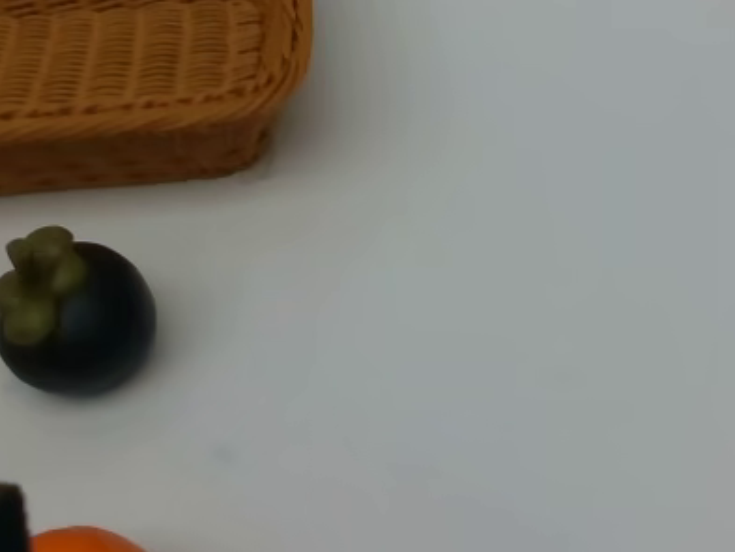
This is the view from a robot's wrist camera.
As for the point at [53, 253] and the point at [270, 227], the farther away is the point at [270, 227].
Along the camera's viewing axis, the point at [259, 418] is 18 inches out.
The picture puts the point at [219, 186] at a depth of 22 inches.
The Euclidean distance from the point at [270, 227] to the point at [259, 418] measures 4 inches.
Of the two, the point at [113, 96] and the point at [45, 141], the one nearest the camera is the point at [45, 141].
